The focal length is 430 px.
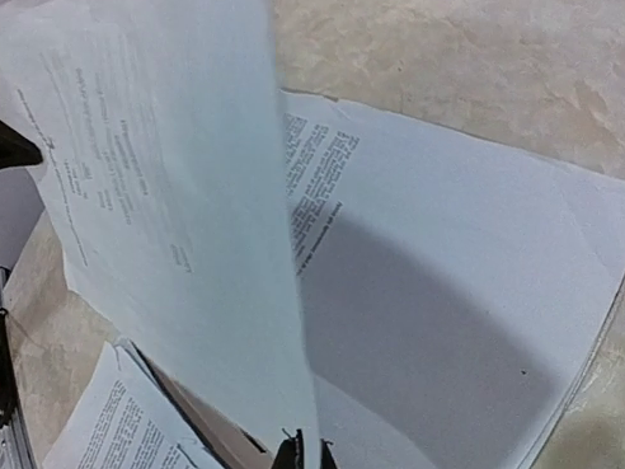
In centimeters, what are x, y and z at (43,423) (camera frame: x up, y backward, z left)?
(-22.4, -40.8, 31.4)

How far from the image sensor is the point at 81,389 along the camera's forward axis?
0.384 metres

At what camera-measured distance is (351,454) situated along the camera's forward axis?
219 mm

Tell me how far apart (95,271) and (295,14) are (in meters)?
0.315

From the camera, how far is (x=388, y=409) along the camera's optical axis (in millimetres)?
218

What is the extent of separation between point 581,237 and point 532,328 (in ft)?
0.175

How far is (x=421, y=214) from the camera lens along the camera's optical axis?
9.83 inches

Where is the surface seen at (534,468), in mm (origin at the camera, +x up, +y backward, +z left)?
(-111, -168, -107)

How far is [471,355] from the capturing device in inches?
8.07

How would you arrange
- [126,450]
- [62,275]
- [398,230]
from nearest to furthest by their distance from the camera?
[398,230]
[126,450]
[62,275]

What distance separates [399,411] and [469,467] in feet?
0.160

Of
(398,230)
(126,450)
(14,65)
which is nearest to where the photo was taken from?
(14,65)

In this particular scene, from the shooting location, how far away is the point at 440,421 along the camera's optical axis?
0.201 meters

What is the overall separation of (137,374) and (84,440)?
99 mm

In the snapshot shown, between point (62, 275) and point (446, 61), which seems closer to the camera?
point (446, 61)

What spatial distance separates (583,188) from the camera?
201 mm

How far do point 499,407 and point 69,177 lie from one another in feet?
0.846

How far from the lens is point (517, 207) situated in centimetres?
21.9

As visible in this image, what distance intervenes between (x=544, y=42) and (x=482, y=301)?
0.179m

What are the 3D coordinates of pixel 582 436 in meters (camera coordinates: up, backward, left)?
(-0.094, -0.162, -0.128)

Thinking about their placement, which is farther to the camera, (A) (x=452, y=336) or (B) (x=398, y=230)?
(B) (x=398, y=230)

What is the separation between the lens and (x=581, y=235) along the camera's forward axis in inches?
7.65

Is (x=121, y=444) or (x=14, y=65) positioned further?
(x=121, y=444)
